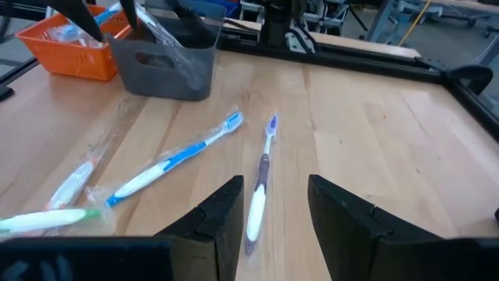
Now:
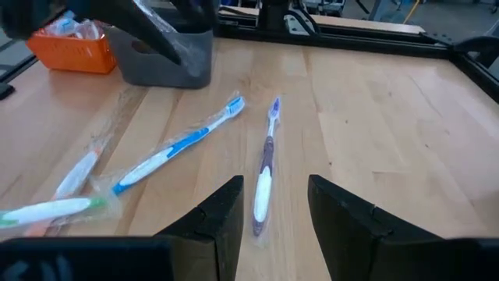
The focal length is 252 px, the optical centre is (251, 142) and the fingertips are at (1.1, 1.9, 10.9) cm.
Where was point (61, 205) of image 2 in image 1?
[55, 216]
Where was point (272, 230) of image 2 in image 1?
[264, 250]
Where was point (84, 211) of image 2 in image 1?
[78, 222]
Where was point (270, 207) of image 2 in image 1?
[262, 226]
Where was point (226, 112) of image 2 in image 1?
[224, 126]
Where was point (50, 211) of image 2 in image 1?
[43, 222]
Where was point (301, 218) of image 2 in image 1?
[292, 239]
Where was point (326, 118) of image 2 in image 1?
[321, 137]
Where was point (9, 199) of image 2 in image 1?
[1, 206]
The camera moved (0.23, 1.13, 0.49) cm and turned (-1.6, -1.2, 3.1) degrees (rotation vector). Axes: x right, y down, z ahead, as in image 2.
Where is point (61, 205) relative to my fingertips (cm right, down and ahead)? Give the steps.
Same point in image 1: (55, 216)
Lens distortion: small
Without the rotation = (55, 216) rotated by (1.6, 1.2, -3.1) degrees = (69, 217)
Disparity in y = 217 − 205 = 12 px
Pixels from centre = 217 − 142 = 75 px
Depth = (focal length × move down − pixels from centre × move ahead) ÷ disparity = (252 × 1.13 − 75 × 0.49) ÷ 12 = (284.76 − 36.75) ÷ 12 = 248.01 ÷ 12 = 20.7 cm
Right of the camera ≈ -15.8 cm
Down from the camera ≈ 5.3 cm
From the fingertips = (right, down, depth) − fingertips = (-15.8, 5.3, 20.7) − (1.1, 1.9, 10.9) = (-16.9, 3.4, 9.8) cm
Would the fingertips close on that exact spot? no
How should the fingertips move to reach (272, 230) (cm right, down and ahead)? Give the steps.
Same point in image 1: (264, 250)
Lens distortion: small, but the parallax is too slight for a reliable depth
Depth ≈ 21.8 cm
Right of the camera = (x − centre x) × depth ÷ focal length = (272 − 251) × 21.8 ÷ 252 = 1.8 cm
Down from the camera = (y − centre y) × depth ÷ focal length = (230 − 142) × 21.8 ÷ 252 = 7.6 cm
From the fingertips = (right, down, depth) − fingertips = (1.8, 7.6, 21.8) − (1.1, 1.9, 10.9) = (0.7, 5.7, 10.9) cm
Would the fingertips close on that exact spot? no
